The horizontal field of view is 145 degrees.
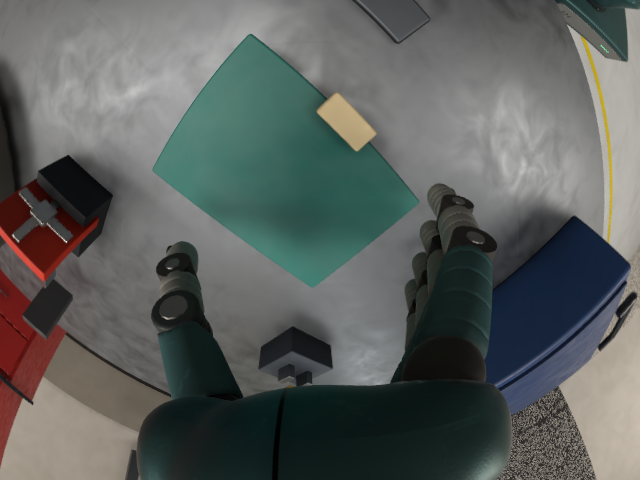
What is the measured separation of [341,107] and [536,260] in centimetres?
42.2

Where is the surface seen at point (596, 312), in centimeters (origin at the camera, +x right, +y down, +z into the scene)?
(41.8, 11.0, 20.4)

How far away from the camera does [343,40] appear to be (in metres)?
0.180

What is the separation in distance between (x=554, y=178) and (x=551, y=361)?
288 millimetres

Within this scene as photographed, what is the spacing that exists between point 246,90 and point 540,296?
46.9cm

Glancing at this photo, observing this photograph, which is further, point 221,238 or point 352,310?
point 352,310

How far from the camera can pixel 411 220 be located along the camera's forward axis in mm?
291

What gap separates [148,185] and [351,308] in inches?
12.78

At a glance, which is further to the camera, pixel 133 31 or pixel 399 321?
pixel 399 321

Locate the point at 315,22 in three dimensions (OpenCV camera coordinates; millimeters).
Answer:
(-4, -196, 169)

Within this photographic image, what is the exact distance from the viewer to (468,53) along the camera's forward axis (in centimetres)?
18.0

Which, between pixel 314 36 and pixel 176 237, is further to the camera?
pixel 176 237

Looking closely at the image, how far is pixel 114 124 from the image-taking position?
19.8 cm

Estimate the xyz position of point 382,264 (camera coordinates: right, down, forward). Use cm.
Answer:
(8.2, 3.2, 32.6)

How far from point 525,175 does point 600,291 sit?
221 millimetres

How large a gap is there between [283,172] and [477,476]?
0.187 metres

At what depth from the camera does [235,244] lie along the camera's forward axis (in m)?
0.296

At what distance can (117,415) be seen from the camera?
1699 millimetres

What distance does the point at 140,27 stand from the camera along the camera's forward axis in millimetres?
145

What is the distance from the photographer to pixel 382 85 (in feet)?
0.674

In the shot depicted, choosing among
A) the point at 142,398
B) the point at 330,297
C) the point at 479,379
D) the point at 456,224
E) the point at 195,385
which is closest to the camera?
the point at 479,379

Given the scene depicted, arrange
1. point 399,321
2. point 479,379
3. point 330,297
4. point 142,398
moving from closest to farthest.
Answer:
point 479,379 < point 330,297 < point 399,321 < point 142,398

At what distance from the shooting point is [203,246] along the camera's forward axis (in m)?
0.295
